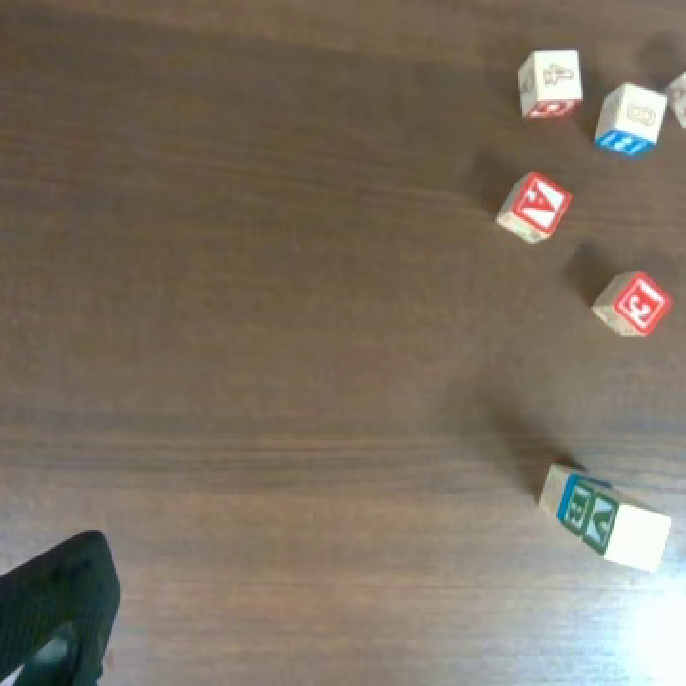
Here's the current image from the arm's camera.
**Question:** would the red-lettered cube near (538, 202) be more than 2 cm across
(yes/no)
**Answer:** yes

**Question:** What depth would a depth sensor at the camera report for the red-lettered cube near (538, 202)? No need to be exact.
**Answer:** 37 cm

